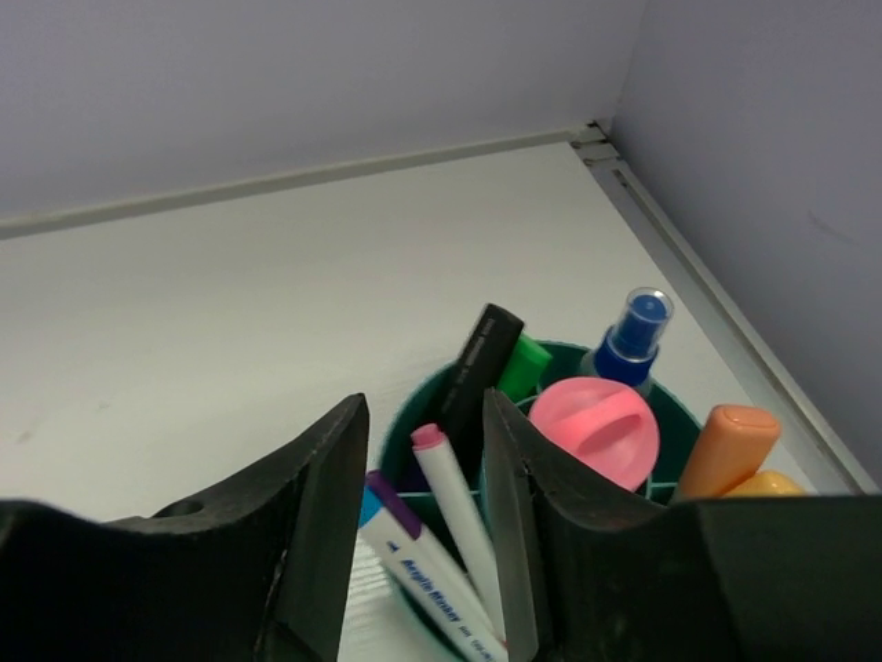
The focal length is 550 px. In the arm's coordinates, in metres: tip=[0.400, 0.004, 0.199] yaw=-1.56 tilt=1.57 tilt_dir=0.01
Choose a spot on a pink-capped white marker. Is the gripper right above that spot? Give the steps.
Pink-capped white marker: pixel (455, 517)
Spot straight below the gripper: (434, 526)
Gap right in the picture ≈ 0.009 m
Gap up in the picture ≈ 0.000 m
Picture right, in the arm's axes = (cos(yaw), sin(yaw)) = (cos(-1.56), sin(-1.56)) = (0.011, -1.000)
Picture up, in the arm's axes = (-sin(yaw), cos(yaw)) = (1.000, 0.011)
Move = gap right × picture right + gap up × picture up = 0.009 × (0.011, -1.000) + 0.000 × (1.000, 0.011) = (0.000, -0.009) m
Goal = tip + move = (0.400, 0.004) + (0.000, -0.009) = (0.400, -0.005) m
Distance to move = √(0.000² + (-0.009)²) = 0.009 m
Lined up (within 0.02 m)? 0.009 < 0.02, so yes
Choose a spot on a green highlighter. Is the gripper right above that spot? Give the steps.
Green highlighter: pixel (524, 370)
Spot straight below the gripper: (434, 526)
Gap right in the picture ≈ 0.041 m
Gap up in the picture ≈ 0.065 m
Picture right, in the arm's axes = (cos(yaw), sin(yaw)) = (cos(-1.56), sin(-1.56)) = (0.011, -1.000)
Picture up, in the arm's axes = (-sin(yaw), cos(yaw)) = (1.000, 0.011)
Move = gap right × picture right + gap up × picture up = 0.041 × (0.011, -1.000) + 0.065 × (1.000, 0.011) = (0.065, -0.040) m
Goal = tip + move = (0.400, 0.004) + (0.065, -0.040) = (0.465, -0.036) m
Distance to move = √(0.065² + (-0.040)²) = 0.076 m
Lined up (within 0.02 m)? 0.076 ≥ 0.02, so no
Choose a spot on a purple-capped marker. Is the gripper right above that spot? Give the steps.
Purple-capped marker: pixel (403, 516)
Spot straight below the gripper: (434, 526)
Gap right in the picture ≈ -0.011 m
Gap up in the picture ≈ -0.002 m
Picture right, in the arm's axes = (cos(yaw), sin(yaw)) = (cos(-1.56), sin(-1.56)) = (0.011, -1.000)
Picture up, in the arm's axes = (-sin(yaw), cos(yaw)) = (1.000, 0.011)
Move = gap right × picture right + gap up × picture up = -0.011 × (0.011, -1.000) + (-0.002) × (1.000, 0.011) = (-0.002, 0.011) m
Goal = tip + move = (0.400, 0.004) + (-0.002, 0.011) = (0.398, 0.015) m
Distance to move = √((-0.002)² + 0.011²) = 0.011 m
Lined up (within 0.02 m)? 0.011 < 0.02, so yes
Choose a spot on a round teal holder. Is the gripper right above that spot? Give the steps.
Round teal holder: pixel (670, 414)
Spot straight below the gripper: (434, 526)
Gap right in the picture ≈ 0.110 m
Gap up in the picture ≈ 0.053 m
Picture right, in the arm's axes = (cos(yaw), sin(yaw)) = (cos(-1.56), sin(-1.56)) = (0.011, -1.000)
Picture up, in the arm's axes = (-sin(yaw), cos(yaw)) = (1.000, 0.011)
Move = gap right × picture right + gap up × picture up = 0.110 × (0.011, -1.000) + 0.053 × (1.000, 0.011) = (0.054, -0.109) m
Goal = tip + move = (0.400, 0.004) + (0.054, -0.109) = (0.454, -0.105) m
Distance to move = √(0.054² + (-0.109)²) = 0.122 m
Lined up (within 0.02 m)? 0.122 ≥ 0.02, so no
